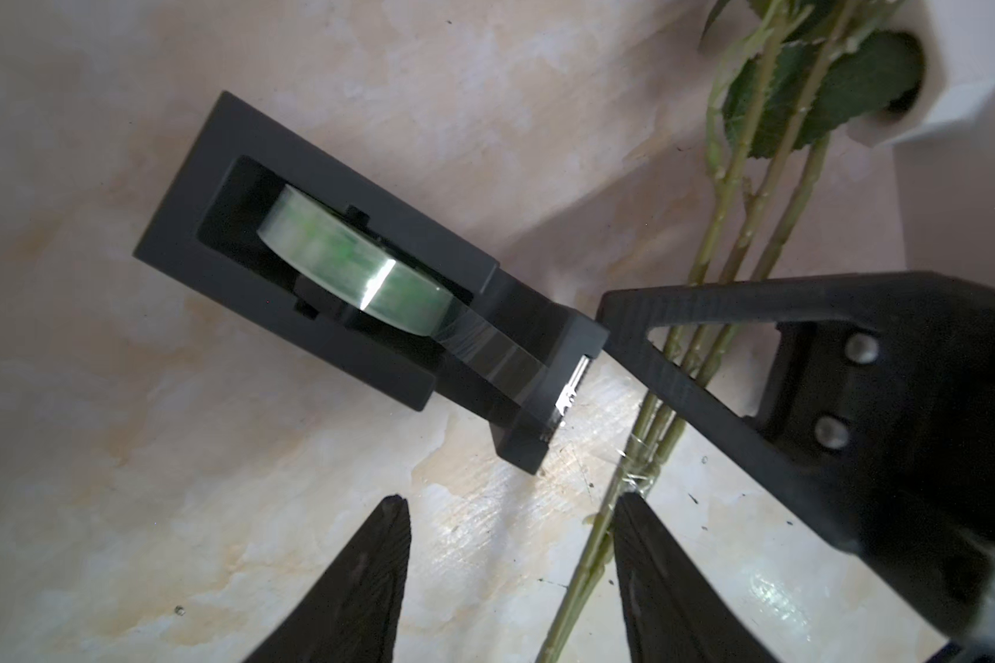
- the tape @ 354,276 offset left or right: left by 3.3 cm
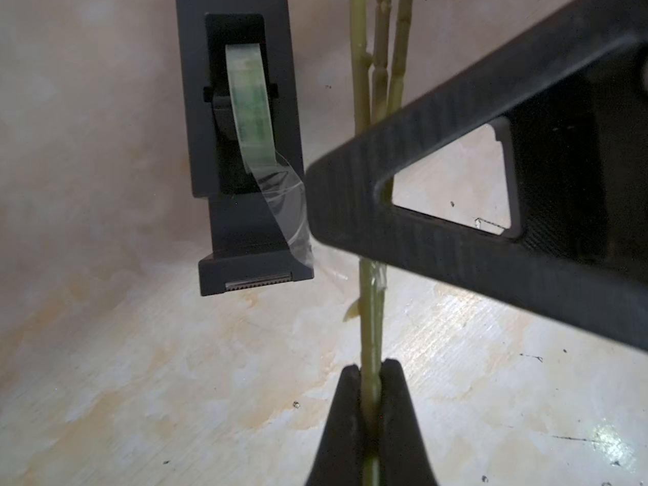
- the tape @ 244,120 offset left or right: left by 4.3 cm
